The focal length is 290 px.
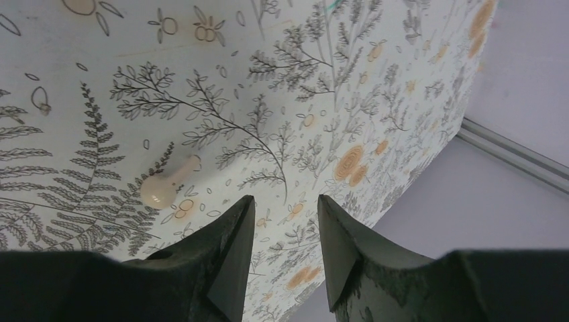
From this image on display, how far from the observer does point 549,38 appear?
0.318 meters

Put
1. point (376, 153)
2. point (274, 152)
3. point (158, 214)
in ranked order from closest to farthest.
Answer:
point (158, 214) → point (274, 152) → point (376, 153)

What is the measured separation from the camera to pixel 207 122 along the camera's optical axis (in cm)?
14.1

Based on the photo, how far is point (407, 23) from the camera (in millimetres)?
208

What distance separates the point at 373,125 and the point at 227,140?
0.158m

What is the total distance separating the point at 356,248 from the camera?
3.02 inches

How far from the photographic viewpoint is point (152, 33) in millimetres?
103

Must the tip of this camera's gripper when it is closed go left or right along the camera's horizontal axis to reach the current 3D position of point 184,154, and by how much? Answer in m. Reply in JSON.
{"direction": "left", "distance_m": 0.050}

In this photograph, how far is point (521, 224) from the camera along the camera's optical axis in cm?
43.9

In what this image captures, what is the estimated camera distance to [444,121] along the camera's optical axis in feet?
1.353

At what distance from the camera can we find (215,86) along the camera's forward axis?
13.2 cm

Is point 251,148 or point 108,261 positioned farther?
point 251,148

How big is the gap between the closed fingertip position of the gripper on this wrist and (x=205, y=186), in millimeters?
49

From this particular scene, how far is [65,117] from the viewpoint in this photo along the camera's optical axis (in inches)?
3.92

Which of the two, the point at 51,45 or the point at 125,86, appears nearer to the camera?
the point at 51,45

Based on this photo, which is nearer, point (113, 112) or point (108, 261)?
point (108, 261)

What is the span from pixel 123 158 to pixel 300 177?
0.136 meters

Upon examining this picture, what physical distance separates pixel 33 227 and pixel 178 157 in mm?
62

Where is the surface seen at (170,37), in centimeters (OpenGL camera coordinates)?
(-4.3, 4.7, -10.8)

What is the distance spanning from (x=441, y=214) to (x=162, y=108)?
0.488 m

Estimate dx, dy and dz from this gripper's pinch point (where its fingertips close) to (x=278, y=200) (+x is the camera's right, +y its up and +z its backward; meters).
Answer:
(-0.006, -0.010, -0.080)

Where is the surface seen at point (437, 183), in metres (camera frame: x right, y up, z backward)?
(0.262, -0.033, -0.505)

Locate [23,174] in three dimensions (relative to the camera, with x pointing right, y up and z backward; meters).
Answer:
(-0.093, -0.004, -0.101)

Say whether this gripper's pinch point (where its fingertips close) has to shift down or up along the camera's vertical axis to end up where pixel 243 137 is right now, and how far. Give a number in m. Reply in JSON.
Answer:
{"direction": "up", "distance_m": 0.033}

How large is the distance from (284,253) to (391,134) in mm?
168

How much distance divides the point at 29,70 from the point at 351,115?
7.58 inches

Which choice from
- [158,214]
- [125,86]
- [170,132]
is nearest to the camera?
[125,86]
